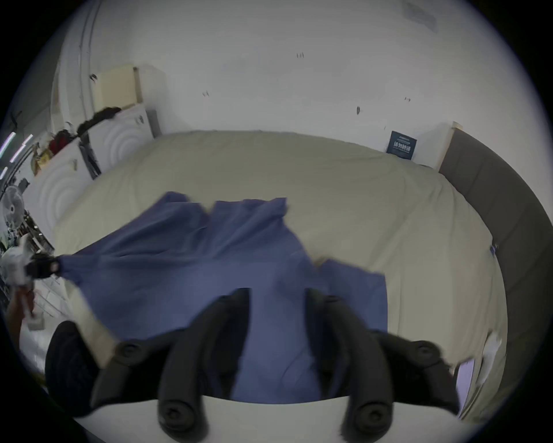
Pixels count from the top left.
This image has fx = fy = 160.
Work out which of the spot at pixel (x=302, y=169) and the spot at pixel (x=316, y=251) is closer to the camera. spot at pixel (x=316, y=251)
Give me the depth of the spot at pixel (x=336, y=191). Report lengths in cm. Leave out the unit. 41.1
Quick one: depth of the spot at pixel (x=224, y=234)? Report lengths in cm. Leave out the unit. 29.8
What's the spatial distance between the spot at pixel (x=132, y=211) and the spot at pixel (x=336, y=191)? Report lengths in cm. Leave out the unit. 58.4
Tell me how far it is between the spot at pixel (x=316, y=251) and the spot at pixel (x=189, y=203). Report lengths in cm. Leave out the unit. 29.6
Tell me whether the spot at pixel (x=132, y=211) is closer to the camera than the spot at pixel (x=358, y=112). yes
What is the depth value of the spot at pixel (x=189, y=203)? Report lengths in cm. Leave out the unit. 34.3
